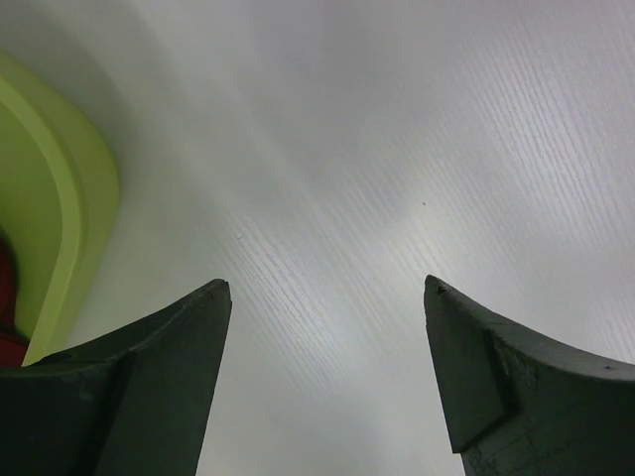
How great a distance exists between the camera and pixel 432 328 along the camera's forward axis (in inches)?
5.33

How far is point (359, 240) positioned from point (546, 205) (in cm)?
11.0

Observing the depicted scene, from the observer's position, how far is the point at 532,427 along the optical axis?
6.9 cm

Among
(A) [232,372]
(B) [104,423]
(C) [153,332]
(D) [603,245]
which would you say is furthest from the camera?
(A) [232,372]

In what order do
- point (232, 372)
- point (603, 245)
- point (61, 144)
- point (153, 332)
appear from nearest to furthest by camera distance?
point (153, 332)
point (61, 144)
point (603, 245)
point (232, 372)

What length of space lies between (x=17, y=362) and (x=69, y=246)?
0.167 m

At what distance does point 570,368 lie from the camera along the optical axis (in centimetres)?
6.5

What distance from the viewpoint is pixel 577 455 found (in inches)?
2.39

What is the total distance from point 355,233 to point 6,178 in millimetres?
217

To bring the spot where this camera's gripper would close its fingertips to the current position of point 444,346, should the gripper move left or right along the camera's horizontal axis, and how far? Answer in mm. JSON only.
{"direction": "right", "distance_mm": 37}

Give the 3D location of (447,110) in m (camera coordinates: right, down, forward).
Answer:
(0.069, -0.070, 0.211)

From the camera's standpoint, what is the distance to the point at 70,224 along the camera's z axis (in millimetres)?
159

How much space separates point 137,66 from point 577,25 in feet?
0.767

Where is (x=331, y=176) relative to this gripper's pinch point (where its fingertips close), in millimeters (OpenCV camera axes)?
(4, -56, 76)

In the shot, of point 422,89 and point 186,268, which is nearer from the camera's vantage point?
point 422,89

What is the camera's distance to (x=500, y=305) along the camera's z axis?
0.803ft

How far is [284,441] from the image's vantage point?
0.944 feet

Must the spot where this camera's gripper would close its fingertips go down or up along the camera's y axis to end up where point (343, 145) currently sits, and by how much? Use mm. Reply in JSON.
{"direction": "up", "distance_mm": 72}

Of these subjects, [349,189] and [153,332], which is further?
[349,189]

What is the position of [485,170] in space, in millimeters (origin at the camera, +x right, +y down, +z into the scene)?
(93, -39, 220)

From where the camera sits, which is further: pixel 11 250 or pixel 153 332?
pixel 11 250

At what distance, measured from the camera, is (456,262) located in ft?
0.779

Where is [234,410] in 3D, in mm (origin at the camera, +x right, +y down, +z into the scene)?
(-64, 125, 281)

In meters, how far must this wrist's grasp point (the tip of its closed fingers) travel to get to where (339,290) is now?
0.100

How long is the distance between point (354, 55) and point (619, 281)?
20.9 centimetres

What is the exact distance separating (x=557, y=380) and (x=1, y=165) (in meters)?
0.297

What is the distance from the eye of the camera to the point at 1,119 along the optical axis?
0.225 meters
